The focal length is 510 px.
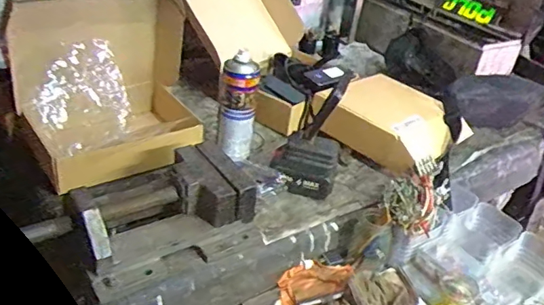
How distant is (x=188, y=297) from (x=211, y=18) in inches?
32.90

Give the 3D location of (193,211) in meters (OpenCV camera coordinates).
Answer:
(-0.117, 0.089, 0.767)

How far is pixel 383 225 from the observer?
823mm

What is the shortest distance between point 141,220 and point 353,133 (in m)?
0.453

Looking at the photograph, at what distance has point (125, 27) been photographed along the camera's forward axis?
3.116 feet

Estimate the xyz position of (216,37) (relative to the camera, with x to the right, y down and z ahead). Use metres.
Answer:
(-0.153, -0.315, 1.404)

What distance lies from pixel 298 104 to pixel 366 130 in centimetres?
15.3

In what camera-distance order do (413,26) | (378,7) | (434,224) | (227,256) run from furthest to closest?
(378,7) > (413,26) > (434,224) > (227,256)

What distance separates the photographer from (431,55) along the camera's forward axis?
1.389 m

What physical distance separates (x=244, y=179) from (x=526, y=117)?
0.817 meters

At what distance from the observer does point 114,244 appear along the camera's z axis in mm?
696

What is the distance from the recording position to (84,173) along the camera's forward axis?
33.98 inches

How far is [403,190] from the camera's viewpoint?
87.4 cm

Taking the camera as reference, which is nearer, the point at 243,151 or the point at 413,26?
the point at 243,151

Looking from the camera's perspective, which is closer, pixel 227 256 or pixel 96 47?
pixel 227 256

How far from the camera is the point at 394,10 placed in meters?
1.474

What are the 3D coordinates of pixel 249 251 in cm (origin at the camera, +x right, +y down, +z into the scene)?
(-3.4, 15.1, 78.2)

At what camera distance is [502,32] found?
1.492 meters

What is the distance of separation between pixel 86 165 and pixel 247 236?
298 millimetres

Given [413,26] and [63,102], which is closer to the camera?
[63,102]

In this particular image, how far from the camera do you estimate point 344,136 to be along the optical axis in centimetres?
101.5

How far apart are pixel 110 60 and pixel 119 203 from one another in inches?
13.34

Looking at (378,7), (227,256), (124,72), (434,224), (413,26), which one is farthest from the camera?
(378,7)
